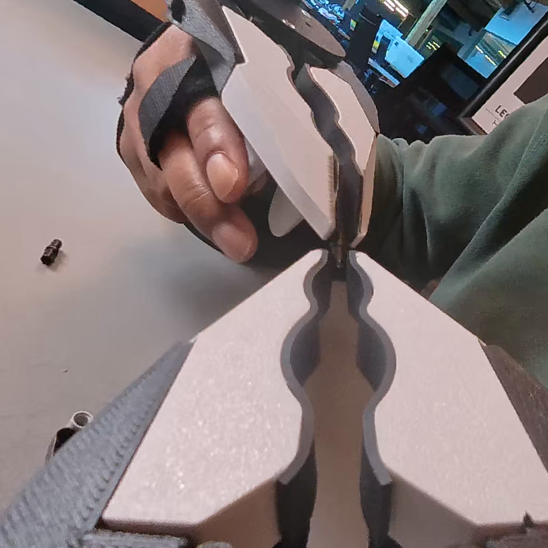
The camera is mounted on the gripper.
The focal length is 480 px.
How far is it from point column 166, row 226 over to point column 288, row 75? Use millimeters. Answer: about 177mm
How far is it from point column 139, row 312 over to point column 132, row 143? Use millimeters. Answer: about 83mm
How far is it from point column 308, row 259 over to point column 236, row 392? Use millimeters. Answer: about 50mm
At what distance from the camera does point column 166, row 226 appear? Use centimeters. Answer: about 33.3cm
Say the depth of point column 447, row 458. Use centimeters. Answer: about 6.8cm
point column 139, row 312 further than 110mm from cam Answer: yes
